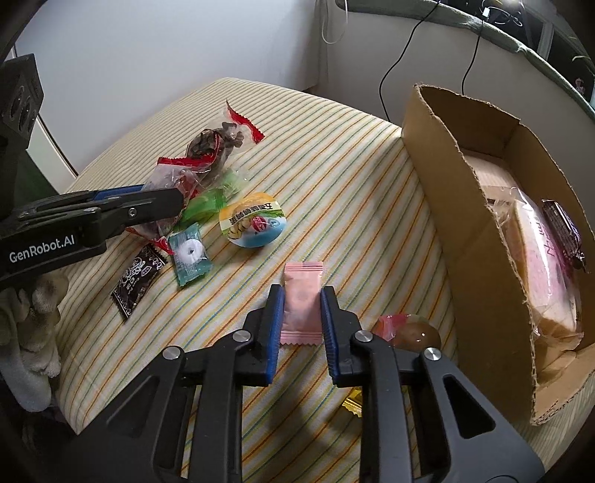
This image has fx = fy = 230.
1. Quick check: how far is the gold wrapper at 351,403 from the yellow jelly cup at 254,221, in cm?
~11.1 cm
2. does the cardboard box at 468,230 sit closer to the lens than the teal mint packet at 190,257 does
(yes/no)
yes
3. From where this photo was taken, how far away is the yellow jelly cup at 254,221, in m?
~0.129 m
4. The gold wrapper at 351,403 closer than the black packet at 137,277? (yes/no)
yes
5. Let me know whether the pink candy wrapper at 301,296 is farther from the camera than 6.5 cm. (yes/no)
yes
